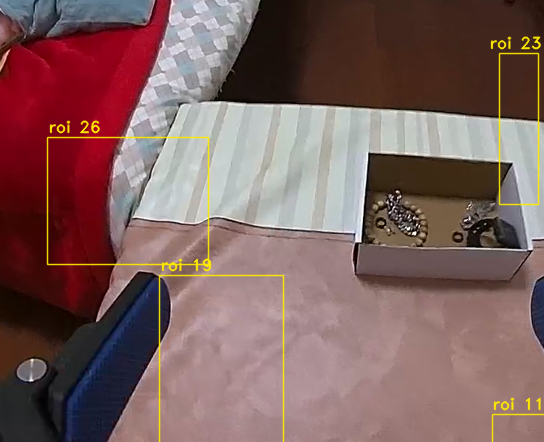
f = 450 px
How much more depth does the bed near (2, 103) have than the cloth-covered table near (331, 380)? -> approximately 0.201 meters
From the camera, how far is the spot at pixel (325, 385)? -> approximately 0.421 meters
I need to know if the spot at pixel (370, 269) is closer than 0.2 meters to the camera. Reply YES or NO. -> NO
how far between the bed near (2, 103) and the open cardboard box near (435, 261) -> approximately 0.682 meters
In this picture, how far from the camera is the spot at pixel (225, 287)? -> approximately 0.490 meters
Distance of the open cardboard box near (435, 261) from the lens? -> approximately 0.431 meters
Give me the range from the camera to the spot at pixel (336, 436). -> approximately 0.392 meters
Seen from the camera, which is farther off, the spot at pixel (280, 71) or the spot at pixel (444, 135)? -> the spot at pixel (280, 71)
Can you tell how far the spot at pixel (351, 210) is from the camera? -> approximately 0.528 meters
